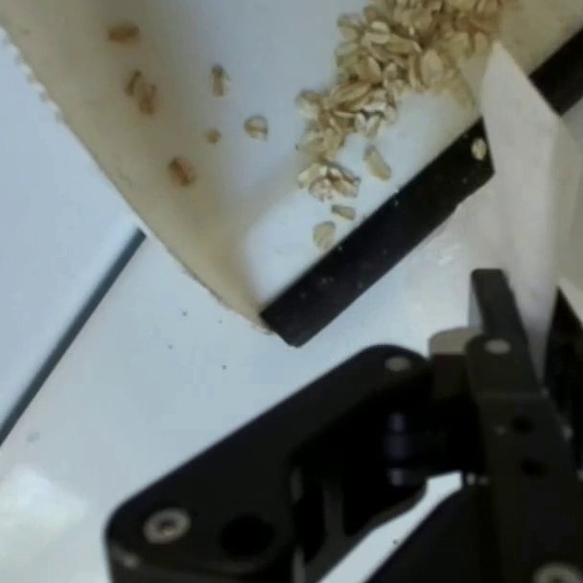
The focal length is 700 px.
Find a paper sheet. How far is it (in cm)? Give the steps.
Location: (535, 154)
Edges: (499, 211), (575, 202)
Size in pixels = √((575 − 499)² + (211 − 202)²) = 77 px
Real size ≈ 1.7 cm
Depth = focal length × real size ÷ size in pixels = 700 × 1.7 ÷ 77 = 15.5 cm
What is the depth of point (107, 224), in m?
0.21
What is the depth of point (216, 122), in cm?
21.1
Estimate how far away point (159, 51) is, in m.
0.21
